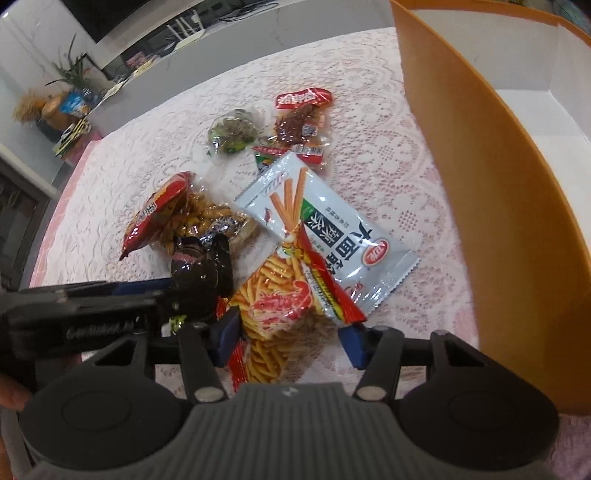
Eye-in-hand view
(1) Depth to the surface at (268, 100), please. Answer in a sentence.
Solution: The distance between the lens and the surface at (268, 100) is 32.3 cm.
(2) What is the depth value of the surface at (358, 343)? Answer in a sentence.
Solution: The range from the camera to the surface at (358, 343) is 9.9 cm.
(3) So which is further, the surface at (107, 320) or the surface at (150, 105)? Answer in a sentence.
Solution: From the camera's viewpoint, the farther of the surface at (107, 320) and the surface at (150, 105) is the surface at (150, 105).
(4) what's the real distance the surface at (454, 434) to the surface at (295, 367)
Answer in a sentence.
Solution: In the real scene, the surface at (454, 434) and the surface at (295, 367) are separated by 14.2 cm, point to point.
(5) Which sits closer to the camera, the surface at (293, 272) or the surface at (295, 367), in this frame? Answer in a sentence.
Solution: Of the surface at (293, 272) and the surface at (295, 367), the one in front from the camera's view is the surface at (293, 272).
